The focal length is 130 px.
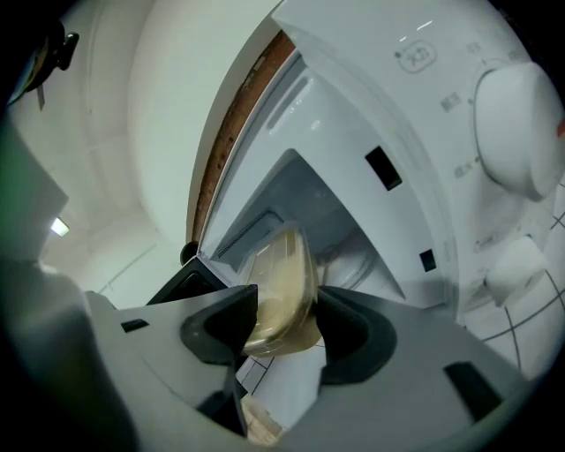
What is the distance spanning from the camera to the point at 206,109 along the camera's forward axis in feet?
1.293

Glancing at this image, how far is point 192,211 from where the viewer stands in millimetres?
1010

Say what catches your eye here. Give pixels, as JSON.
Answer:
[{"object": "container", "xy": [280, 287]}]

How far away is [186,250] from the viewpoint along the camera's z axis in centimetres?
62.3

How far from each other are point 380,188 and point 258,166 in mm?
79

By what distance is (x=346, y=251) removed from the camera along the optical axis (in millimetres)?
237

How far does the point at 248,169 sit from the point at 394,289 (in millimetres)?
187

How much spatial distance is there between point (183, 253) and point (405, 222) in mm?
812

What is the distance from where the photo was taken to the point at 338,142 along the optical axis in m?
0.061

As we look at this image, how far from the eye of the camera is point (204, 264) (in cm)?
25.9

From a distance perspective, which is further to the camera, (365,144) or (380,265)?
(380,265)

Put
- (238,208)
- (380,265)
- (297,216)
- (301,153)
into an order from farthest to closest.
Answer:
1. (297,216)
2. (380,265)
3. (238,208)
4. (301,153)

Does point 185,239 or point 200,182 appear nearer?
point 200,182

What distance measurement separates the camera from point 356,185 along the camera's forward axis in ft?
0.226

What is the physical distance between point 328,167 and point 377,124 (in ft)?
0.110

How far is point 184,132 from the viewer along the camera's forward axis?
0.508m

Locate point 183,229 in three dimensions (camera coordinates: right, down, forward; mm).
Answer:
(-1092, 66, 1236)

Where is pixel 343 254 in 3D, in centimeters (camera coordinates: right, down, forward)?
(11.1, 5.8, 23.6)
